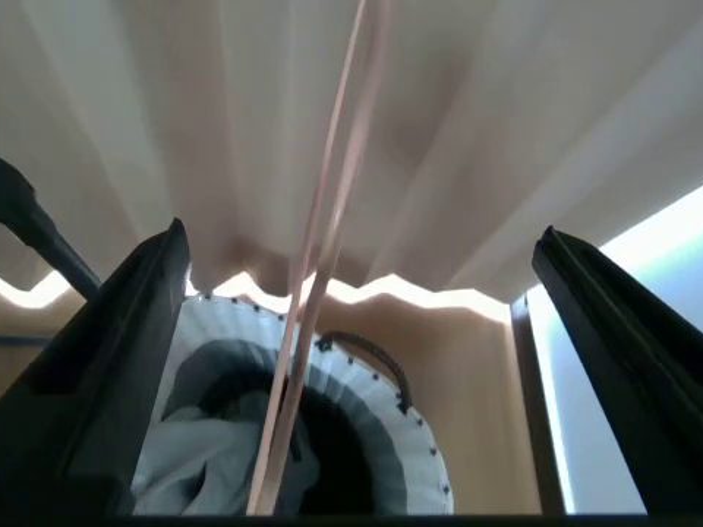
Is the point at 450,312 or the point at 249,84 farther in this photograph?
the point at 450,312

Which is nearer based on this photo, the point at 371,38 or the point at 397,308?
the point at 371,38

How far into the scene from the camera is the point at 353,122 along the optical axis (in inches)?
23.89

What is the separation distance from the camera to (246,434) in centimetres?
70.4

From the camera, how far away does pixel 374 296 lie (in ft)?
3.729

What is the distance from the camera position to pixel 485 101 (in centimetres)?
62.2

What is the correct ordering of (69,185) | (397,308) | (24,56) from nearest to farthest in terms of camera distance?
1. (24,56)
2. (69,185)
3. (397,308)

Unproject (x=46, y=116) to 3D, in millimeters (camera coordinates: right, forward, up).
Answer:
(-354, 531, 171)

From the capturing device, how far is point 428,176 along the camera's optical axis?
2.520ft

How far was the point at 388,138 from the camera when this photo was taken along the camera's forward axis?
674mm

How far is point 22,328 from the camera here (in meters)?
0.927

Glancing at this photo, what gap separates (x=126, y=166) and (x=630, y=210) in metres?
0.812

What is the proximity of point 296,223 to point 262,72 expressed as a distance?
35.7 centimetres

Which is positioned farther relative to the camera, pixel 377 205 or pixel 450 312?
pixel 450 312

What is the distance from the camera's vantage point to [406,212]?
868mm

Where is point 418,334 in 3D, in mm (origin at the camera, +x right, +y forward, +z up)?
(158, 1137, -169)

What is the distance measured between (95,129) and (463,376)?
0.912 metres

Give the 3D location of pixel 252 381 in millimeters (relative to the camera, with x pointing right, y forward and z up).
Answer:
(-179, 851, -213)

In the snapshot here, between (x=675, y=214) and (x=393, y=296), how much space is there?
1.926 ft

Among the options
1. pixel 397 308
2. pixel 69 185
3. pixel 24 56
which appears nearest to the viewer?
pixel 24 56

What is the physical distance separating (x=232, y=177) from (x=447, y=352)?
0.684 metres

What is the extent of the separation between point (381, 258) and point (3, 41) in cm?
72.7

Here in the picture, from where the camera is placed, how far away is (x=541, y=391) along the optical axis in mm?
1083
